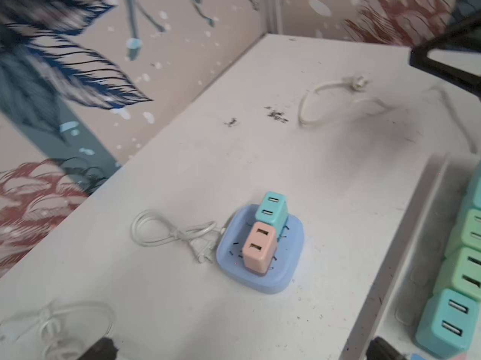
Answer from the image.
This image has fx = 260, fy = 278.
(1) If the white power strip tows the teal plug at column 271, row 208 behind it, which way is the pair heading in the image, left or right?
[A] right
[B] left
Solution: A
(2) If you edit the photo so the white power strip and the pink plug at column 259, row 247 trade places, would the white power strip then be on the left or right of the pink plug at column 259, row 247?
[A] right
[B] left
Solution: B
